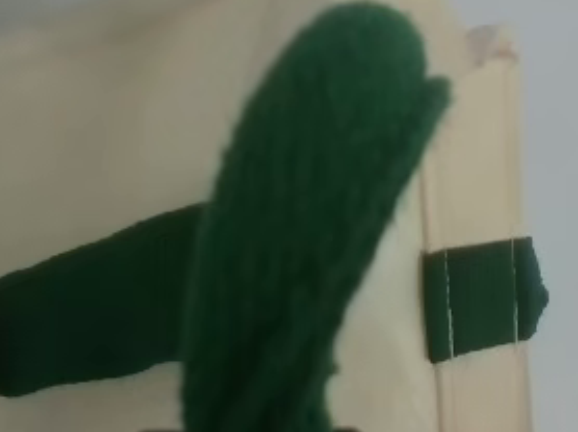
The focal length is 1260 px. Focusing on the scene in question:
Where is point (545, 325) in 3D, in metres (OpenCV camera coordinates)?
(0.099, 0.042, 0.498)

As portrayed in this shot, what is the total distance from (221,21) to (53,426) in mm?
156

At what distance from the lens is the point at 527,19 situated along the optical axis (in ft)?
1.711

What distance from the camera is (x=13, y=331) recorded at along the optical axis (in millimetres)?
427

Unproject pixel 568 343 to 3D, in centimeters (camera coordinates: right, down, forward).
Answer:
(10.8, 5.0, 49.8)

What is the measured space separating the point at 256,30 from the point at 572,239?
0.508 feet

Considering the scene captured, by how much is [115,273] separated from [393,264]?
0.342 feet

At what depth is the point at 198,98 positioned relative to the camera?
0.448 metres

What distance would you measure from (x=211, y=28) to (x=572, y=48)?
158mm

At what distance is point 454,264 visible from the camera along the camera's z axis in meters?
0.474

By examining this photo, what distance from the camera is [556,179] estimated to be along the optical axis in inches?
20.09

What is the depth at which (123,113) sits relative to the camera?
0.451 m

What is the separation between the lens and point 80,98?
45.5 cm

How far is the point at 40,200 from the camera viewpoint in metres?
0.446

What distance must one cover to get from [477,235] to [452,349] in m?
0.046

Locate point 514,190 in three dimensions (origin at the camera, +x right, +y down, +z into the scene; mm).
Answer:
(88, -10, 498)

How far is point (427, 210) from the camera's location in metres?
0.472

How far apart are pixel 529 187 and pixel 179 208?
15.0cm
